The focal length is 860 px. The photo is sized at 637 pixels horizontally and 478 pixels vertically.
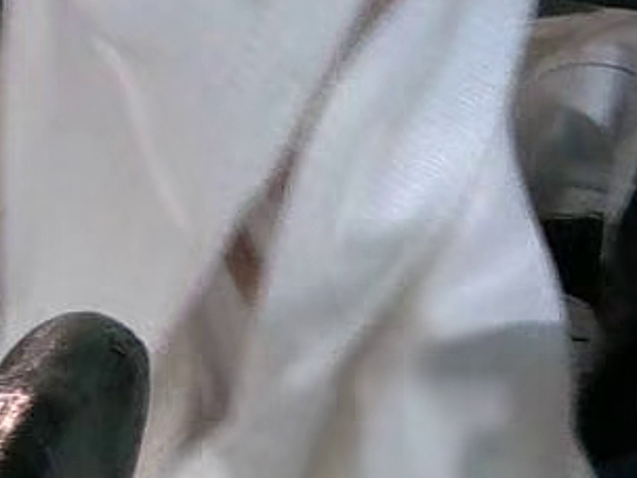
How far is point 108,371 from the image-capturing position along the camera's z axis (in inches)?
3.43

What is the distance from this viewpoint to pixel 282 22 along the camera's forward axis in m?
0.133

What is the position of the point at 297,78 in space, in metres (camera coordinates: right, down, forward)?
(-0.003, -0.024, 0.130)

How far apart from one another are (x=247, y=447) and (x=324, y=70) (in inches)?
2.91

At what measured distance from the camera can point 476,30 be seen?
11.5cm

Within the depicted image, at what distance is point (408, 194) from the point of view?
0.406ft

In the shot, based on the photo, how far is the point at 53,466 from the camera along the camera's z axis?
0.069 m

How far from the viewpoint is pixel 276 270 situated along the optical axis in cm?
13.7

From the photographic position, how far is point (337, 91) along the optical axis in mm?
124

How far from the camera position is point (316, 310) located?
13.7 centimetres

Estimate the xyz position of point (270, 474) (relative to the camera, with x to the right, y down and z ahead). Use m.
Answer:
(-0.009, 0.046, 0.162)

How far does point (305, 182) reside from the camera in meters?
0.129

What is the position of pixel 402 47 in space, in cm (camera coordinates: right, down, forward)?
(1.2, -2.6, 11.9)
